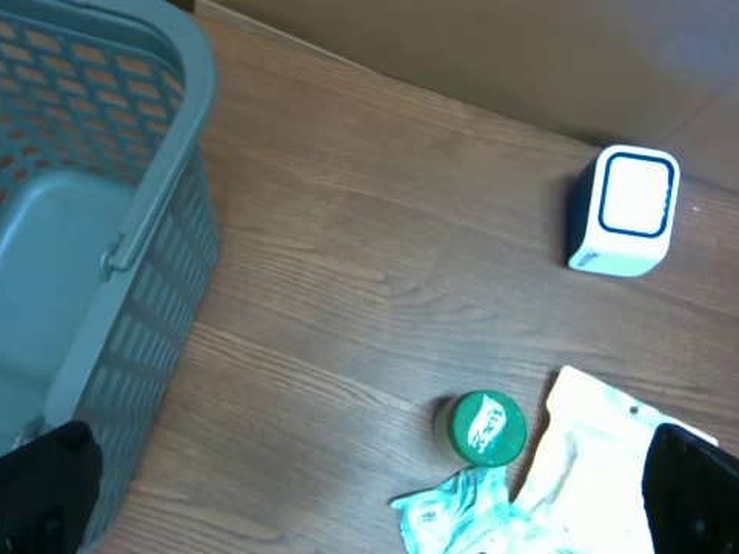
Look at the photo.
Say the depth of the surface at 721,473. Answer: 7.5 cm
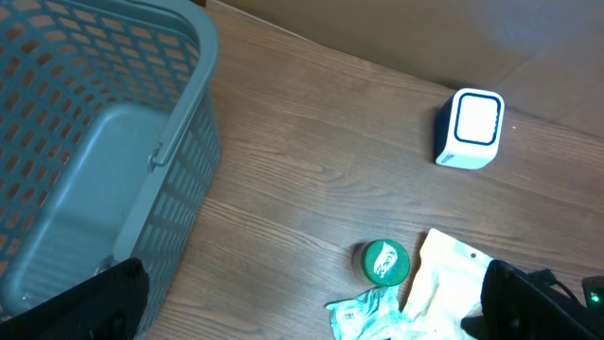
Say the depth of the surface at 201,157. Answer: 41.2 cm
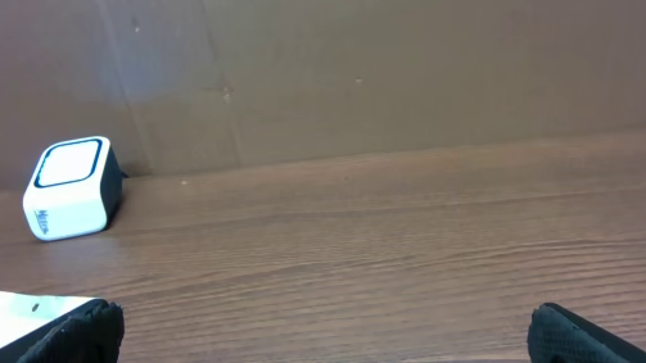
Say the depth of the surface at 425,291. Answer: 36.2 cm
